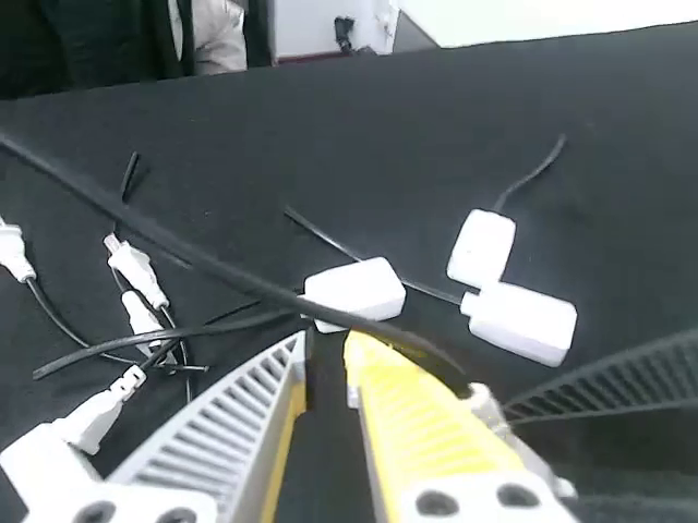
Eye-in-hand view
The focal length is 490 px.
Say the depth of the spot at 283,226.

~31.9 centimetres.

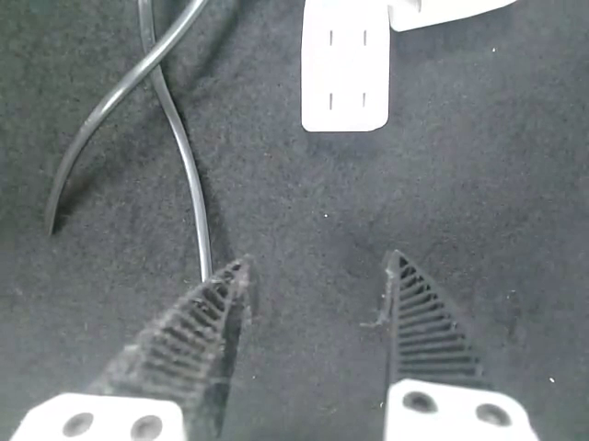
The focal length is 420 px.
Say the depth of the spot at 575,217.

~18.4 centimetres.

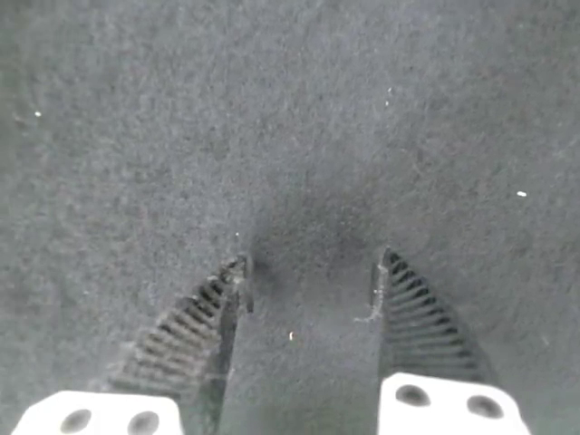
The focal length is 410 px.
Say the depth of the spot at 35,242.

~11.8 centimetres.

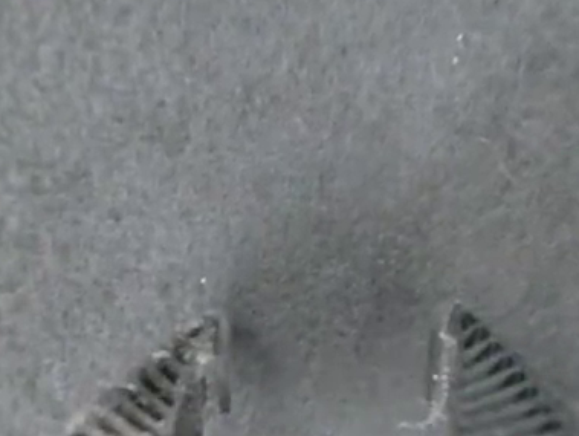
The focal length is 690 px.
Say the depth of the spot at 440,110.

~11.9 centimetres.

